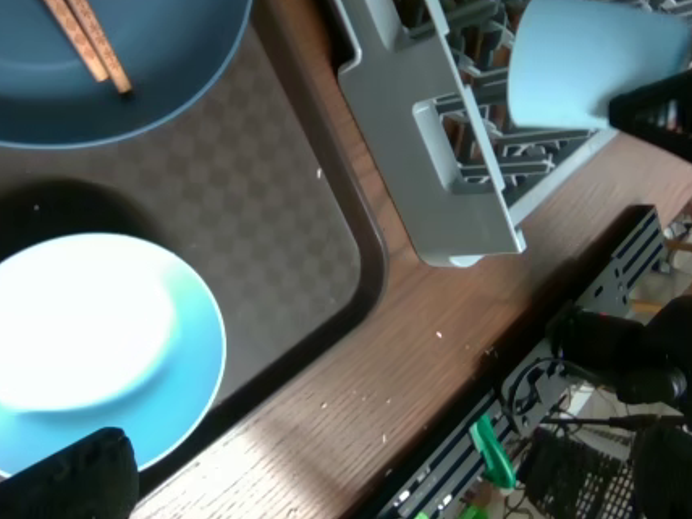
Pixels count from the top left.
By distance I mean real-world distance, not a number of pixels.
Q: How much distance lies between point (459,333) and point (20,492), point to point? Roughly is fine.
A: 400 millimetres
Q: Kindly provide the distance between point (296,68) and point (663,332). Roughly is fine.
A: 331 millimetres
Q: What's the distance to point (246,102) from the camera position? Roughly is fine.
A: 325 millimetres
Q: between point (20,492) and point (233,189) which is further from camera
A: Point (233,189)
